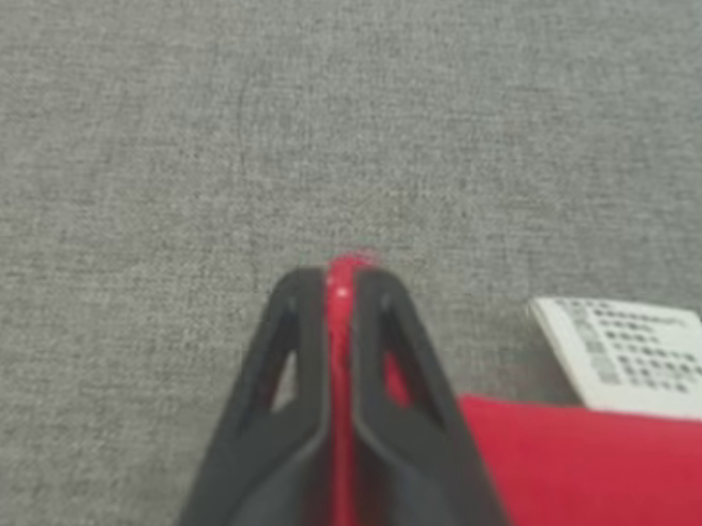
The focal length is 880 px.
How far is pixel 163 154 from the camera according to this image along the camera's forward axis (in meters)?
0.165

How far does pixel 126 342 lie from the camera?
140 millimetres

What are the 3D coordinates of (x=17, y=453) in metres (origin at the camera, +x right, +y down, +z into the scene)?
(-0.047, 0.027, 0.130)

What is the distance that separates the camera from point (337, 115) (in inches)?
6.81

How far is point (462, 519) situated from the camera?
0.070 m

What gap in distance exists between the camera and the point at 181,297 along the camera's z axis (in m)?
0.146

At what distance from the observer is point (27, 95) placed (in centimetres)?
17.3

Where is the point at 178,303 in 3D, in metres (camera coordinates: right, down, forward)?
(-0.028, 0.006, 0.145)

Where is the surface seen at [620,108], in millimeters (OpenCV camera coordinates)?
(54, -31, 178)

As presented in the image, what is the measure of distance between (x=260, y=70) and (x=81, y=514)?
3.70 inches

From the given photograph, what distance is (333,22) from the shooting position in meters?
0.192

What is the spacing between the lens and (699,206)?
0.530 ft

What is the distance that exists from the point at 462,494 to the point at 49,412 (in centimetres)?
8.0

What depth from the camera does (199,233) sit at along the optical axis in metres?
0.154
